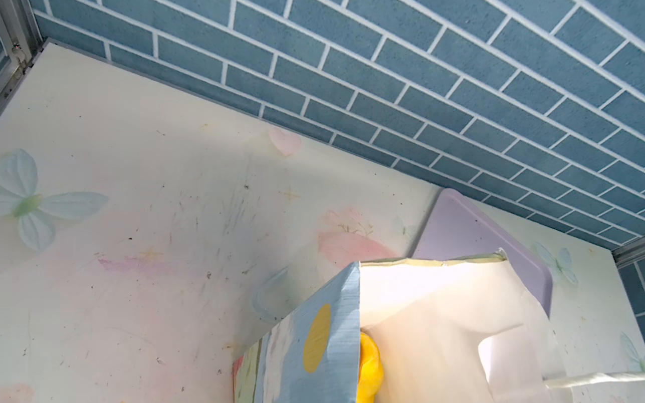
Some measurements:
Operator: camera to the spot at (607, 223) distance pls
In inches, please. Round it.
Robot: Depth: 29 inches.
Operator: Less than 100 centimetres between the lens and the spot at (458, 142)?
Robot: Yes.
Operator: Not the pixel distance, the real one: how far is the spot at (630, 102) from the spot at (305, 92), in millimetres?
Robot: Somewhere around 479 millimetres.
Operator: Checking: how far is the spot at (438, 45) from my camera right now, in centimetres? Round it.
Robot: The camera is 47 centimetres from the spot at (438, 45).
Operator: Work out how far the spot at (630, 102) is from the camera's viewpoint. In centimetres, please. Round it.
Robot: 51 centimetres from the camera.
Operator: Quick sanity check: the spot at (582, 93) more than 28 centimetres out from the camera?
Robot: Yes.
